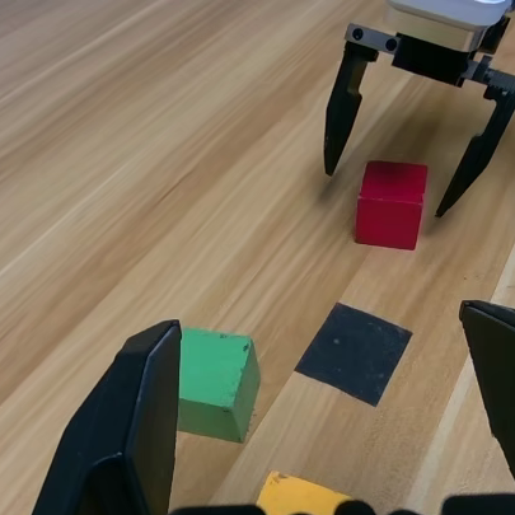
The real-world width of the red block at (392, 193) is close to 1.5 in.
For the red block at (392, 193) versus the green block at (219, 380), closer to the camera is the green block.
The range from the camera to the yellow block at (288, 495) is 8.1 in.
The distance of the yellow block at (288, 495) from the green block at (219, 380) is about 2.4 in.
